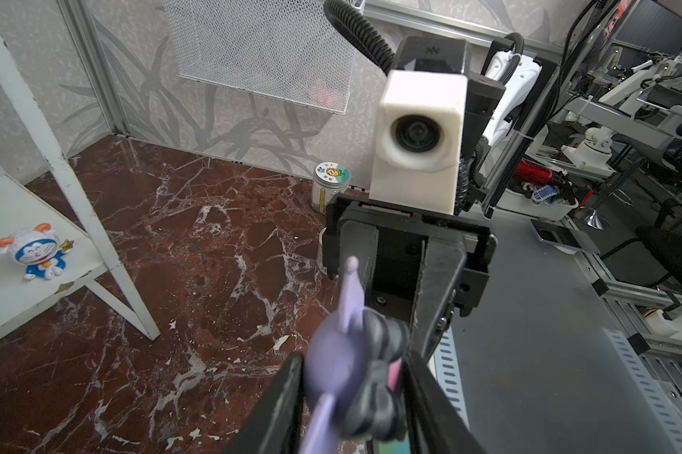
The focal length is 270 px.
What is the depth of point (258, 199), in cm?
61.5
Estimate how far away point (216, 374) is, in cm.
36.3
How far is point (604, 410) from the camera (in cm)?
42.9
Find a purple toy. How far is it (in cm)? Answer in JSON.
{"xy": [341, 364], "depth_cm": 7.8}
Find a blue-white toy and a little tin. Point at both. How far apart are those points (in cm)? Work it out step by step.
Blue-white toy: at (34, 256), depth ≈ 22.9 cm
Little tin: at (330, 183), depth ≈ 57.2 cm
Offset across the image ≈ 24.3 cm
Depth offset = 57.2 − 22.9 = 34.3 cm
Total distance = √(offset across the image² + depth offset²) = √(24.3² + 34.3²) = 42.0 cm
